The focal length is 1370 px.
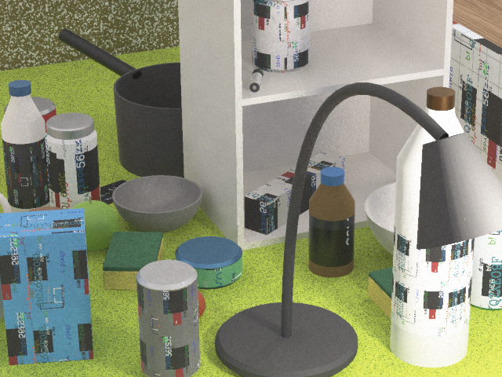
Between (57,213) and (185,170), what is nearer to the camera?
(57,213)

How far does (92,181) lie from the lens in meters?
1.838

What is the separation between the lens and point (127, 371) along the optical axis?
1.532 metres

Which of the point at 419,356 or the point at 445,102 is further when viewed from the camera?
the point at 419,356

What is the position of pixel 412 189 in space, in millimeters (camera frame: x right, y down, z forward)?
(171, 1, 1456)

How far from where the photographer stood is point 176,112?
194.9 centimetres

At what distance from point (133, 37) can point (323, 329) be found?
1075 millimetres

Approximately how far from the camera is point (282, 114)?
198.9 centimetres

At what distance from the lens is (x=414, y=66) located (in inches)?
71.47

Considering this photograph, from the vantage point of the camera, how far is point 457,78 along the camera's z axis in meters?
2.205

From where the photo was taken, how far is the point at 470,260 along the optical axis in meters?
1.501

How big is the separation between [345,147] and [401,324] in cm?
56.4

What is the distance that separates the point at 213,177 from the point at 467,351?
452 millimetres

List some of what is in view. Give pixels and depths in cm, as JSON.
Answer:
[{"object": "battery", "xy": [256, 80], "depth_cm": 173.2}, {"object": "bottle", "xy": [331, 226], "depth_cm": 169.7}]

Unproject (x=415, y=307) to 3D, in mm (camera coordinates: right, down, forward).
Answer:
(180, 130, 1508)

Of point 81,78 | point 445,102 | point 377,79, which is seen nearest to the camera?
point 445,102

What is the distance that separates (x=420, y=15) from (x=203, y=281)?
473mm

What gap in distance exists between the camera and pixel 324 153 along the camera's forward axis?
194.3 centimetres
